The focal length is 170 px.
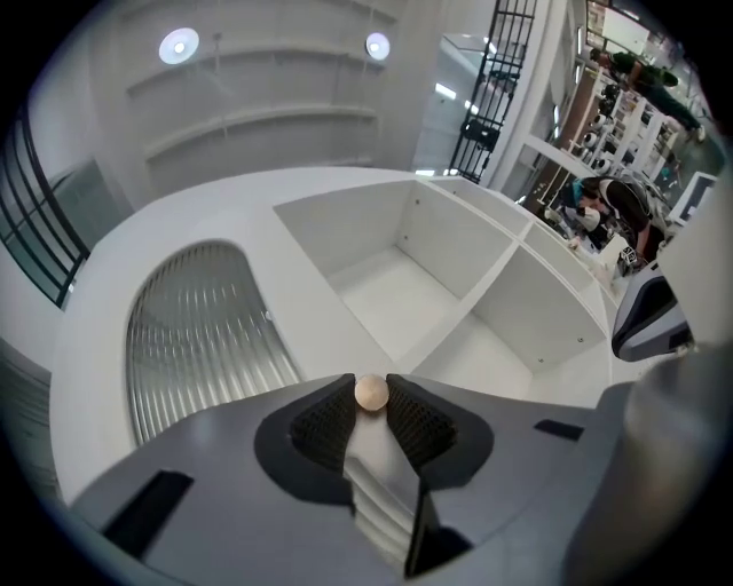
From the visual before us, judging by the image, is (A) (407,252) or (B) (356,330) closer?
(B) (356,330)

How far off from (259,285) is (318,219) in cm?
23.7

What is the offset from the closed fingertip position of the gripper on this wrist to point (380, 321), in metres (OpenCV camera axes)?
(0.025, 0.021, 0.314)

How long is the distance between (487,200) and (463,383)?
2.004 ft

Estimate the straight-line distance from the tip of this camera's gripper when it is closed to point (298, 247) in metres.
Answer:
0.149

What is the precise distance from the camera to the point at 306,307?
0.137 meters

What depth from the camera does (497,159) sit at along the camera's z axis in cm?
225.4

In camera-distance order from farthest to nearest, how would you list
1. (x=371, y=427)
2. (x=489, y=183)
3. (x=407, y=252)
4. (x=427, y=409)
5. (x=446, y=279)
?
(x=489, y=183) → (x=407, y=252) → (x=446, y=279) → (x=371, y=427) → (x=427, y=409)

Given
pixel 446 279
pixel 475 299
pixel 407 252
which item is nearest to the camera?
pixel 475 299

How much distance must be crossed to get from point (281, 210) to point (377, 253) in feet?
1.139

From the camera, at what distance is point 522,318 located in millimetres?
348

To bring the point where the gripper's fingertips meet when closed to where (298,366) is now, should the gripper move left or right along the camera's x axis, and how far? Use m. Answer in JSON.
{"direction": "left", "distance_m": 0.056}

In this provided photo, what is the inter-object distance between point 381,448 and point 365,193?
428mm

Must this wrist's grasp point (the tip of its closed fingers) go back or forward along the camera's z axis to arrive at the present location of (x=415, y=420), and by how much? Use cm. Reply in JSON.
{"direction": "back", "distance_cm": 3.7}

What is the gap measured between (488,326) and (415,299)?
9.35 inches

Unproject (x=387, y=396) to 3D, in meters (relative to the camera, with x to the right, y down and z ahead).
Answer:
(0.013, 0.069, 0.103)

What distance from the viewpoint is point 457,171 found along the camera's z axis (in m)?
3.212

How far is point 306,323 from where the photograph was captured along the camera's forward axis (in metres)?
0.129

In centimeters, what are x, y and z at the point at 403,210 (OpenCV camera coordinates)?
(10.8, -24.5, 48.5)

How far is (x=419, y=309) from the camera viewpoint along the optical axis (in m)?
0.457

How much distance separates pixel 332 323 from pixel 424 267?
484mm

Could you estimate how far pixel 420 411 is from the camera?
0.069m

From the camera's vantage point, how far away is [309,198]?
0.950 feet

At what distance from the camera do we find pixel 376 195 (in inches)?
15.12

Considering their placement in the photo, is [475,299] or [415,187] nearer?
[475,299]

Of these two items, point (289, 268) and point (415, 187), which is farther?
point (415, 187)

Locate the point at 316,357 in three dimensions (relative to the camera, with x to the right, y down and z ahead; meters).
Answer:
(-0.036, 0.047, 0.114)
